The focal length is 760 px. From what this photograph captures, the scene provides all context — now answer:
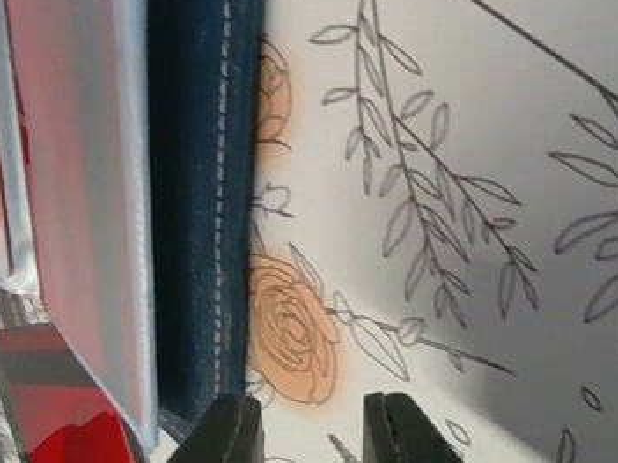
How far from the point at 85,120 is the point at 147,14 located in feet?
0.091

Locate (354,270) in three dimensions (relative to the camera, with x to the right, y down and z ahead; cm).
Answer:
(0.7, 0.5, 11.1)

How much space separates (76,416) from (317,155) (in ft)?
0.459

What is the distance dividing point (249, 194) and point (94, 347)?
0.060m

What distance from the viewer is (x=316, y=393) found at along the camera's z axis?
0.418 feet

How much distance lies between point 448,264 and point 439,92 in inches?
0.88

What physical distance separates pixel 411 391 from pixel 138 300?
54 mm

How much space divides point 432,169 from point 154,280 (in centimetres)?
6.1

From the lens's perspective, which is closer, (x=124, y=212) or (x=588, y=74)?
(x=588, y=74)

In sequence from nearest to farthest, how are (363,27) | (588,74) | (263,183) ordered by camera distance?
(588,74), (363,27), (263,183)

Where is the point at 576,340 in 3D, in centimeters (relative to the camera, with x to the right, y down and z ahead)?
(3.0, 1.2, 8.6)

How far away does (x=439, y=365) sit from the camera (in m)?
0.104

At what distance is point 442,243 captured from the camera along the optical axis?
9.7 cm

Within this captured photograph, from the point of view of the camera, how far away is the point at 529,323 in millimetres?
90

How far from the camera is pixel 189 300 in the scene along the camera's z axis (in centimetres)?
13.9

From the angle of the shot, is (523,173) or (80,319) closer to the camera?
(523,173)

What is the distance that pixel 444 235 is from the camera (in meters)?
0.096

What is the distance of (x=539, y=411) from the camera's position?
93mm

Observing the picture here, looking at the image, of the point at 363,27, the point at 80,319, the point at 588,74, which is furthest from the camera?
the point at 80,319

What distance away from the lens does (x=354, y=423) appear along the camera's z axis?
0.399ft

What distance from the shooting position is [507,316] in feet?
0.304

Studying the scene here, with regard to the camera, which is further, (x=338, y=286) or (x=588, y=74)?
(x=338, y=286)

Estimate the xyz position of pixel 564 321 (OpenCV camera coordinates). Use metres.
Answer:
(0.029, 0.010, 0.087)
